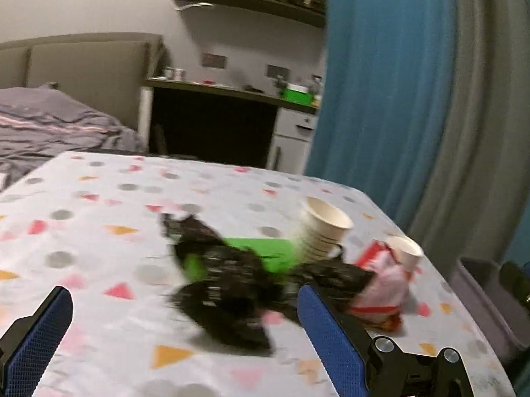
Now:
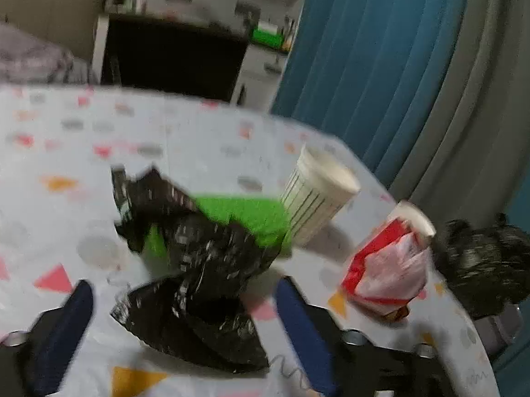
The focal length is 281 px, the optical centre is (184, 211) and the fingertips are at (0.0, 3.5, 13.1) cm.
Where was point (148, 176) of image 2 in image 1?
[188, 219]
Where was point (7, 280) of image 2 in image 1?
[83, 289]
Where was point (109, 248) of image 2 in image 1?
[160, 273]
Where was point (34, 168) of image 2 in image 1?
[99, 218]
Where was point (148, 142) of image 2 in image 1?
[190, 202]
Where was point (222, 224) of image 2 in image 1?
[236, 252]
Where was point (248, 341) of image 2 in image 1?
[255, 331]
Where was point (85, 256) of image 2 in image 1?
[142, 277]
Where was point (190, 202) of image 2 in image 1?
[218, 237]
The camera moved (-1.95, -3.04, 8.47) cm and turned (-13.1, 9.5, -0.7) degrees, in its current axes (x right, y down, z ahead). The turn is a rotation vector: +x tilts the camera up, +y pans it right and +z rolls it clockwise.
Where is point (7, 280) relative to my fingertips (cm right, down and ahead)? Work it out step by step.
Same point in image 1: (83, 289)
Lens distortion: large, but it mostly cancels out here
Corrected for the turn = (83, 289) rotated by (13.1, -9.5, 0.7) degrees = (31, 224)
Shift in y = 224 − 280 = -56 px
Pixels from centre = 224 − 211 = 13 px
Depth = (focal length × move down − pixels from centre × move ahead) ÷ shift = (281 × (-3.04) − 13 × 8.47) ÷ (-56) = (-854.24 − 110.11) ÷ (-56) = -964.35 ÷ (-56) = 17.2 cm
Right of the camera ≈ -13.1 cm
Down from the camera ≈ 5.0 cm
Offset = (right, down, depth) − fingertips = (-13.1, 5.0, 17.2) − (0.0, 3.5, 13.1) = (-13.1, 1.5, 4.1) cm
Is that point where the fingertips would close? no
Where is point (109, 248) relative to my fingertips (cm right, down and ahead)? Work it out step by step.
Same point in image 1: (160, 273)
Lens distortion: small
Corrected for the turn = (160, 273) rotated by (13.1, -9.5, 0.7) degrees = (113, 208)
Shift in y = 208 − 248 = -40 px
Pixels from centre = 208 − 211 = -3 px
Depth = (focal length × move down − pixels from centre × move ahead) ÷ shift = (281 × (-3.04) − (-3) × 8.47) ÷ (-40) = (-854.24 − (-25.41)) ÷ (-40) = -828.83 ÷ (-40) = 20.7 cm
Right of the camera ≈ -5.7 cm
Down from the camera ≈ 2.8 cm
Offset = (right, down, depth) − fingertips = (-5.7, 2.8, 20.7) − (0.0, 3.5, 13.1) = (-5.7, -0.7, 7.6) cm
Is that point where the fingertips would close? no
